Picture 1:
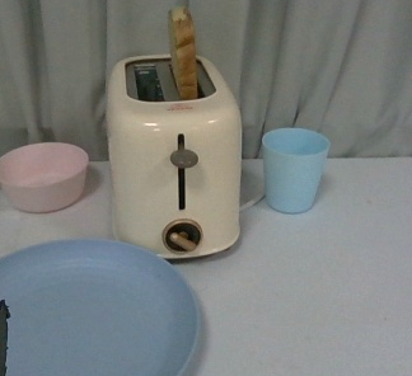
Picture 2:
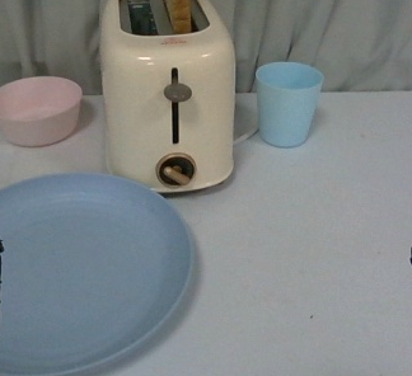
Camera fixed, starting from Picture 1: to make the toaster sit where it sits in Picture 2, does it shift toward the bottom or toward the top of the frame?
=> toward the top
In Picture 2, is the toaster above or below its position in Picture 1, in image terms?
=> above
